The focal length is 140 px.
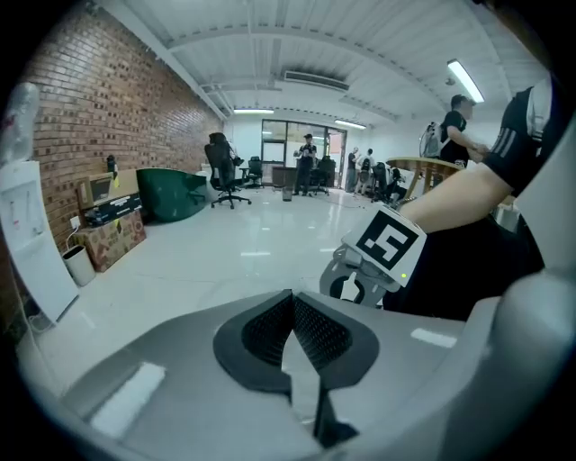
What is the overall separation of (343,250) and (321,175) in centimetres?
437.9

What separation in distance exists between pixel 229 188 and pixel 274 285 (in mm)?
1959

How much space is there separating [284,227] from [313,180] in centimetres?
321.6

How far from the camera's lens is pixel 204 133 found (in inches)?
113.59

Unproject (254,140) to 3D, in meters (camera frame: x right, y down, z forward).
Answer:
(-1.326, -3.121, 4.411)

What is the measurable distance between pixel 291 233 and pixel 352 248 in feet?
3.876

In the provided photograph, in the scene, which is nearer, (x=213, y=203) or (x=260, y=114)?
(x=213, y=203)

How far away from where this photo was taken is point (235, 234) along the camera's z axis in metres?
1.262

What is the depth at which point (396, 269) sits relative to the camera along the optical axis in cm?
13.5

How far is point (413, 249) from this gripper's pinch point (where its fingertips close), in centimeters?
13.3

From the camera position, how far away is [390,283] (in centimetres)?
15.6

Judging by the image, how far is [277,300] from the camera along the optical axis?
0.308ft

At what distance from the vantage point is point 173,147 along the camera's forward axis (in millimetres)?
1803

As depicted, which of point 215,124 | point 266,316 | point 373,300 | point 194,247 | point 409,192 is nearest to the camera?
point 266,316

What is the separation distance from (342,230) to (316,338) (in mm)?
1509

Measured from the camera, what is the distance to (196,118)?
232.1 centimetres

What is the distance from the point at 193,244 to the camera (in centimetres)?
103.0

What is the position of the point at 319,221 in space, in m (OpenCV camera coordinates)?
(0.368, -0.044, 1.732)

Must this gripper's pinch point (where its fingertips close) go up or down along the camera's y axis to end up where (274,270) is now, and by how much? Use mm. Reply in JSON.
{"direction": "down", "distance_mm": 230}

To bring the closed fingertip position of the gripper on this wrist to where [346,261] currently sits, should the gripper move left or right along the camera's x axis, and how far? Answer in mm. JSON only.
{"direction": "right", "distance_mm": 66}

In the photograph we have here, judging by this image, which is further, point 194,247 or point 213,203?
point 213,203

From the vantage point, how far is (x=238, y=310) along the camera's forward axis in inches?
2.76

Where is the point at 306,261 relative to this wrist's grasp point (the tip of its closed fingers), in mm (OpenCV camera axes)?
(103, 199, 815)

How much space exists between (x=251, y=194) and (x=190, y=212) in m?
1.936

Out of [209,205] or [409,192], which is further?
[209,205]

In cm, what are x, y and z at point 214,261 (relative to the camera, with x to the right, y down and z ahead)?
(-52.2, 25.0, 84.9)

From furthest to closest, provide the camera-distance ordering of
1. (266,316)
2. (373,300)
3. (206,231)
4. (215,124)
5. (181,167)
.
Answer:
1. (215,124)
2. (181,167)
3. (206,231)
4. (373,300)
5. (266,316)
